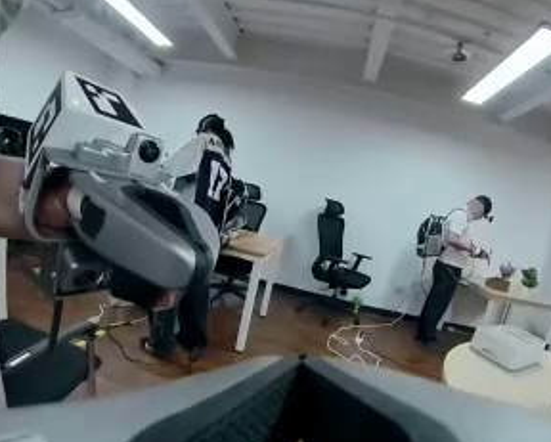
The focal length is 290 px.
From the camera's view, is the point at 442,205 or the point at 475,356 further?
the point at 442,205

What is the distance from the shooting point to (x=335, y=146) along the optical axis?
10.432 ft

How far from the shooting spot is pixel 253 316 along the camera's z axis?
8.448 feet

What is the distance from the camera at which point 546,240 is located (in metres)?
2.689

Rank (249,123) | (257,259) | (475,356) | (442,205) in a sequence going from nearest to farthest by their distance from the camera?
(475,356) < (257,259) < (442,205) < (249,123)

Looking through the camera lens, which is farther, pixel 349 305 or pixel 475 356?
pixel 349 305

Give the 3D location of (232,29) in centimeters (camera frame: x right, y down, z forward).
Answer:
(-52.1, -214.9, 290.6)

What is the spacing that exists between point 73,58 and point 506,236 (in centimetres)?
573.1

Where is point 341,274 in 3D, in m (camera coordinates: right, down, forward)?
(0.649, 0.534, 2.783)

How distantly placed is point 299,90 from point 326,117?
465 millimetres

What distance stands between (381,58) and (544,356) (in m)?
2.657

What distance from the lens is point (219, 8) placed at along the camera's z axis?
8.223ft

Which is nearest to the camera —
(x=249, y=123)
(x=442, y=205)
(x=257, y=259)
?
(x=257, y=259)

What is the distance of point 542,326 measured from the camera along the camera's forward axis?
2.639 meters

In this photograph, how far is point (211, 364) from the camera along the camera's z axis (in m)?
1.727

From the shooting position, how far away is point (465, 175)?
2884 mm

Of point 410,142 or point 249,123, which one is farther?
point 249,123

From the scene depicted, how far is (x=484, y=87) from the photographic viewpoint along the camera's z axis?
1.773m

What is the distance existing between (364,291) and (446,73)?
2725 millimetres

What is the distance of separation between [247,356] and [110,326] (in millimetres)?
975

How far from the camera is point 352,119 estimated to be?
10.239ft

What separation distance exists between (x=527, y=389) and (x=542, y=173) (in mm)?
3421

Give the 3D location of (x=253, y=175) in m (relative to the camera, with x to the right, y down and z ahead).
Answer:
(-0.263, -0.543, 3.393)
